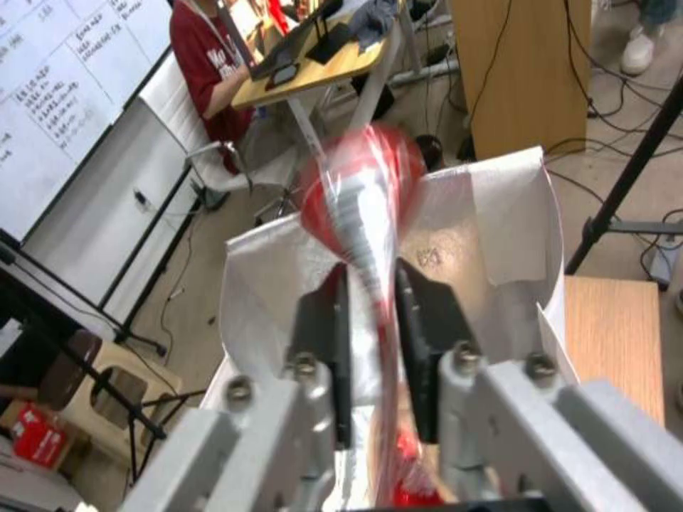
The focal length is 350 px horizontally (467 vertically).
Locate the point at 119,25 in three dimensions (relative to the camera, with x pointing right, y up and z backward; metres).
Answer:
(-1.302, 1.030, -2.022)

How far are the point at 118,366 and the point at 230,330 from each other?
1647 millimetres

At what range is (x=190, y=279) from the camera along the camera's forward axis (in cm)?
229.9

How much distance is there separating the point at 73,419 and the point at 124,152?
131.5 centimetres

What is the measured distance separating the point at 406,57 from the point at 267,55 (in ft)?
4.870

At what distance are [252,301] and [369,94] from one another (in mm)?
1612

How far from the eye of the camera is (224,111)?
1562mm

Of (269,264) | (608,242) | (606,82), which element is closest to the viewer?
(269,264)

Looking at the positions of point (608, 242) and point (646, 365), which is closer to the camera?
point (646, 365)

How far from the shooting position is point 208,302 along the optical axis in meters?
2.096

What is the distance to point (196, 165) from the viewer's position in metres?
1.743

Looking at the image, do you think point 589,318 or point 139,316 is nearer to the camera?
point 589,318

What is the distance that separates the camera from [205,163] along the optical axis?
1757 millimetres

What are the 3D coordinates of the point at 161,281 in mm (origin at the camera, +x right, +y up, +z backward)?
(-1278, -123, -2457)

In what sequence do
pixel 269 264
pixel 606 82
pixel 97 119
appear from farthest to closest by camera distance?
pixel 97 119
pixel 606 82
pixel 269 264

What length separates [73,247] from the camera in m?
2.087

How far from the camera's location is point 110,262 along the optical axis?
7.421 ft

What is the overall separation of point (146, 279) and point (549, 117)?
2.528m

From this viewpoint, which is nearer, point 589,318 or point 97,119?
point 589,318

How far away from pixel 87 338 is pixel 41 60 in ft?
3.633

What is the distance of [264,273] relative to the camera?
1.359ft

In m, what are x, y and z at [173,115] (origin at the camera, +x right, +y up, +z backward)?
(-0.784, 0.503, -1.614)

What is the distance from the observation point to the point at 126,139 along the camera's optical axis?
7.477 feet
